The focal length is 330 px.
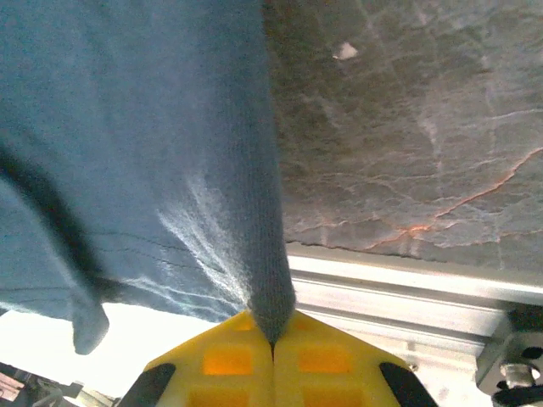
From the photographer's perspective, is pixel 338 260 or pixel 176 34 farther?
pixel 338 260

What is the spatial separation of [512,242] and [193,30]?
4.38 inches

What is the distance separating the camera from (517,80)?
71 millimetres

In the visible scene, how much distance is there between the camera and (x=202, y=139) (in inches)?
3.68

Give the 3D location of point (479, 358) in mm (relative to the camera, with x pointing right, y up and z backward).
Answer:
(99, -76, -159)

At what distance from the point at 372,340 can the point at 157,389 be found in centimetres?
14.7

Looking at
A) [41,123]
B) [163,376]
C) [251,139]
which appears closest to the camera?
[163,376]

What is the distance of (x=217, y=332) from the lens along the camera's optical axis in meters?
0.076

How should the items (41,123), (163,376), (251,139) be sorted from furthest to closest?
(41,123), (251,139), (163,376)

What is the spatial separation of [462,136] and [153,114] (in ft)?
0.288

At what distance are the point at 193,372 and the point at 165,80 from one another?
0.239 ft

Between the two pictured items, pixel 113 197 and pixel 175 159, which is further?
pixel 113 197

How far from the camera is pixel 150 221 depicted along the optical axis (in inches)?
5.66

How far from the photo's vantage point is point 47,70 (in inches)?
4.09

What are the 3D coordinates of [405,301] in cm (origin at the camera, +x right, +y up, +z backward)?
(5.6, -4.3, -14.2)

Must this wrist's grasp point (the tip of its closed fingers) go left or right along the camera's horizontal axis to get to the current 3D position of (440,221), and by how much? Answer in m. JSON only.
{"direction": "right", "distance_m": 0.053}

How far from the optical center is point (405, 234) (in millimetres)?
115

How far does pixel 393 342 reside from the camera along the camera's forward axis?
0.563 feet

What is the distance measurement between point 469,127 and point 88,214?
0.157 meters

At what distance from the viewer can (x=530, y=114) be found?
0.248 ft

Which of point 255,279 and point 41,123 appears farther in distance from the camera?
point 41,123

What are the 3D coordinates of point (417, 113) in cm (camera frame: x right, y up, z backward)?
(3.6, 2.2, -8.3)

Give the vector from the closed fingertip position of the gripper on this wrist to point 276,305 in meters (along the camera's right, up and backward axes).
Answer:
(0.000, 0.007, 0.005)

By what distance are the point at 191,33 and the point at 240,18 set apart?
12 mm

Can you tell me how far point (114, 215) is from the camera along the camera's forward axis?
5.92 inches

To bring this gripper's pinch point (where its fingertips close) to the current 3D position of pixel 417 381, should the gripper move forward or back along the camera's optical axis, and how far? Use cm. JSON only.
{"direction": "back", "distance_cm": 3.5}

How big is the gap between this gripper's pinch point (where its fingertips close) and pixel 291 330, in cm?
1.7
